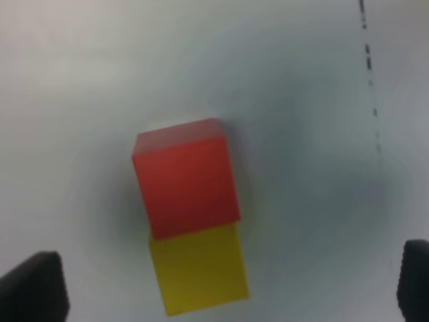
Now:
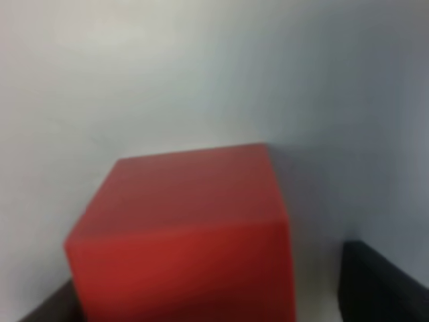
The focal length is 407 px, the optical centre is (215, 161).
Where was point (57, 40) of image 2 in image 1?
[72, 73]
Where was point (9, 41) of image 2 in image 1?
[45, 76]
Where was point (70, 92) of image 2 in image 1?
[80, 100]
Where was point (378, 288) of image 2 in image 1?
on the gripper
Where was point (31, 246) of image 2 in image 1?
[60, 196]
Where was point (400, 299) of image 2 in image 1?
on the gripper
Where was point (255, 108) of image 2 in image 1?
[181, 98]
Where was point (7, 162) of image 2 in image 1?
[45, 144]
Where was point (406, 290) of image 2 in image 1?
on the gripper
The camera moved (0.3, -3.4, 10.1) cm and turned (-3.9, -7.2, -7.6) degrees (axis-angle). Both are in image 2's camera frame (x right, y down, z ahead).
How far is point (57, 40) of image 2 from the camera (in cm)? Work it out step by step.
Match in image 1: (72, 73)
Lens distortion: small
Corrected for the turn = (72, 73) rotated by (3.9, 7.2, 7.6) degrees = (139, 32)
Disparity in x = 139 - 57 = 82 px
Pixels from centre = 139 - 215 = -76 px
Depth = (focal length * move right - pixels from centre * move ahead) / disparity = (407 * 0.3 - (-76) * 10.1) / 82 = (122.1 - (-767.6)) / 82 = 889.7 / 82 = 10.9 cm
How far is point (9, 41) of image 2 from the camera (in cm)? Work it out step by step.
Match in image 1: (45, 76)
Lens distortion: small
Corrected for the turn = (45, 76) rotated by (3.9, 7.2, 7.6) degrees = (114, 33)
Disparity in x = 114 - 9 = 105 px
Pixels from centre = 114 - 215 = -101 px
Depth = (focal length * move right - pixels from centre * move ahead) / disparity = (407 * 0.3 - (-101) * 10.1) / 105 = (122.1 - (-1020.1)) / 105 = 1142.2 / 105 = 10.9 cm
